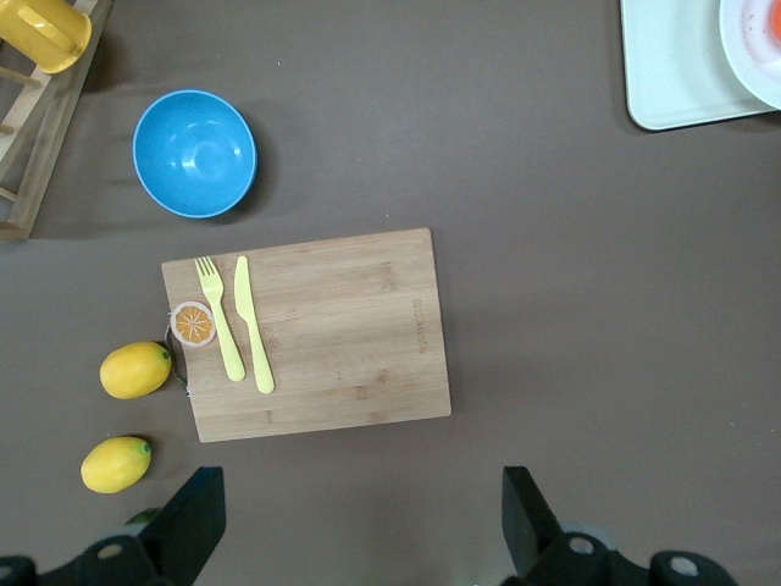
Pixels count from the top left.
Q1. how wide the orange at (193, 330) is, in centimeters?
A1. About 5 centimeters

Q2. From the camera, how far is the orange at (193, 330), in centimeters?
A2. About 58 centimeters

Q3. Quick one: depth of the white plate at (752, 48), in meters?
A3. About 0.53 meters

